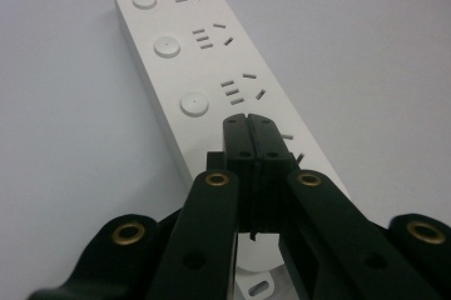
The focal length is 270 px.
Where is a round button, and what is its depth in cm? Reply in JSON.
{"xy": [194, 101], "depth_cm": 14.5}
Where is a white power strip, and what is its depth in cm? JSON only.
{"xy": [211, 81], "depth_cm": 15.4}
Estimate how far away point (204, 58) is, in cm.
16.0
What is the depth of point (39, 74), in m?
0.18
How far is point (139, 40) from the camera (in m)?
0.16
